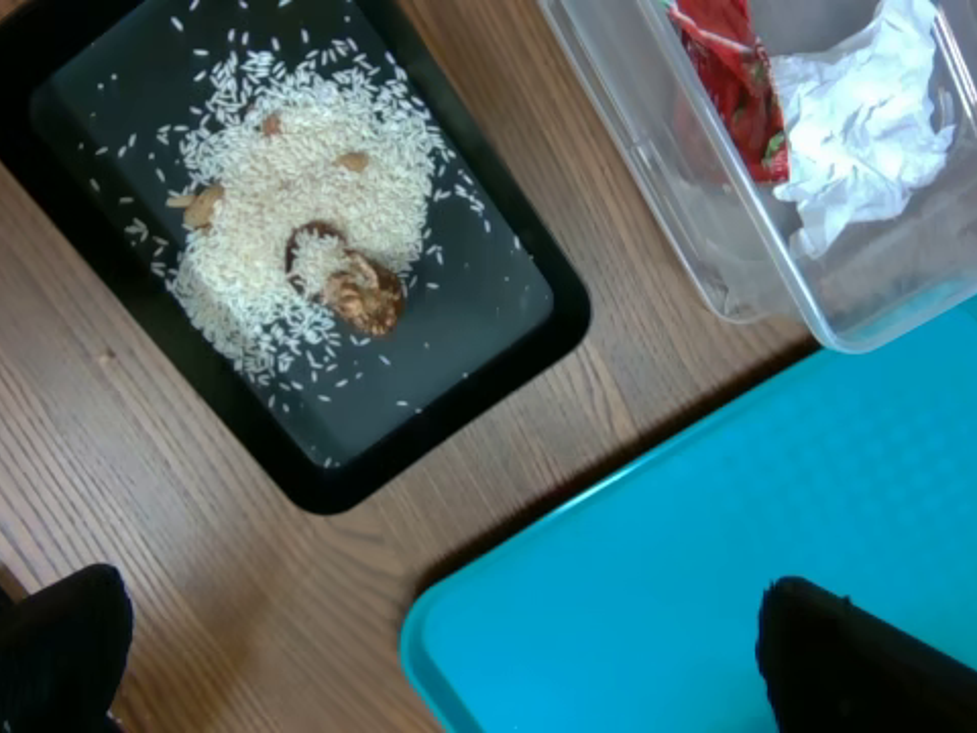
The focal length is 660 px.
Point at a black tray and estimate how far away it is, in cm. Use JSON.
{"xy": [489, 326], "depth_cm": 36.6}
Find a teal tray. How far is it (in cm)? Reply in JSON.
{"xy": [882, 479], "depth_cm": 40.6}
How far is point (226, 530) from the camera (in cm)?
38.0
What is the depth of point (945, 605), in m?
0.430
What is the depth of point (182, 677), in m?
0.398
